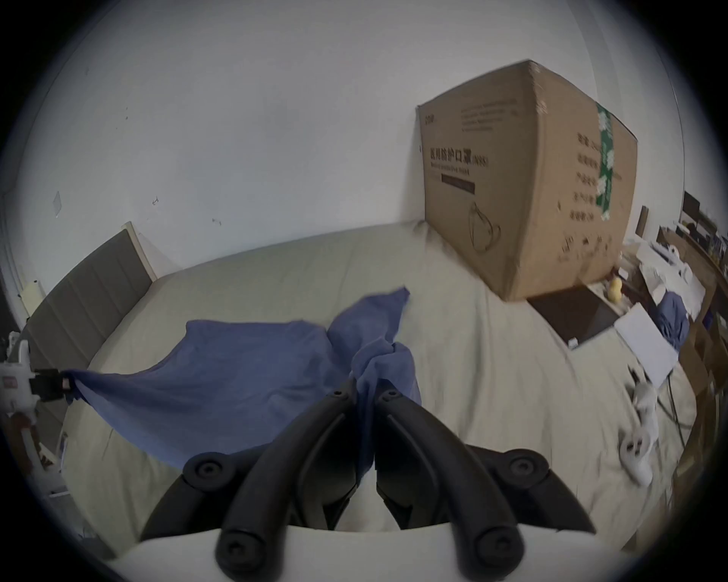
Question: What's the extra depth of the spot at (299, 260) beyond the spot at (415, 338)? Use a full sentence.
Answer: The additional distance from the camera to the spot at (299, 260), beyond the spot at (415, 338), is 32.5 cm.

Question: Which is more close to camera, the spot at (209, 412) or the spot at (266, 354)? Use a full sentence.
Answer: Between the spot at (209, 412) and the spot at (266, 354), the one closer to the camera is the spot at (209, 412).

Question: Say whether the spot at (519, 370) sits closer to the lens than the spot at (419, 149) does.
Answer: Yes

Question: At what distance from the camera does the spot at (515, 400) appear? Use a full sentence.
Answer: Relative to the camera, the spot at (515, 400) sits at a depth of 23.7 cm.

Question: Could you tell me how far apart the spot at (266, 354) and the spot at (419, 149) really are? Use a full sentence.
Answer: The spot at (419, 149) lies at a distance from the spot at (266, 354) of about 88.9 cm.

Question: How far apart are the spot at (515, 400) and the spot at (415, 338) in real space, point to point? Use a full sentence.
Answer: In the real scene, the spot at (515, 400) and the spot at (415, 338) are separated by 19.9 cm, point to point.

